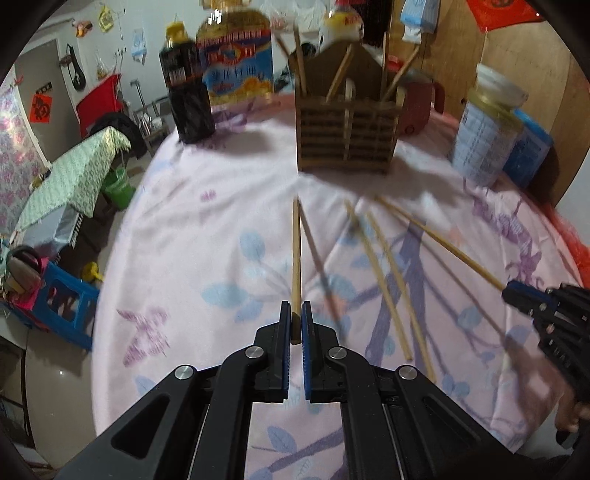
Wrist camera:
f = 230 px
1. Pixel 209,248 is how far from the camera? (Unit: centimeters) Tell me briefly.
Relative to the camera, pixel 209,248 sits at a depth of 24.6 cm.
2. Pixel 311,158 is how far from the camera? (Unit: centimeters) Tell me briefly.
Relative to the camera, pixel 311,158 sits at a depth of 30.3 cm.
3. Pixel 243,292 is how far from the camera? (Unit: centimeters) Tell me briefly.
Relative to the camera, pixel 243,292 sits at a depth of 21.7 cm.
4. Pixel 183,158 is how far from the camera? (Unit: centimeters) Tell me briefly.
Relative to the camera, pixel 183,158 sits at a depth of 35.9 cm.
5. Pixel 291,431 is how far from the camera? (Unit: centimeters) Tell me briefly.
Relative to the camera, pixel 291,431 sits at a depth of 14.4 cm.
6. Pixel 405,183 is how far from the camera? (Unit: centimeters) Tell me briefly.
Relative to the camera, pixel 405,183 sits at a depth of 31.2 cm.
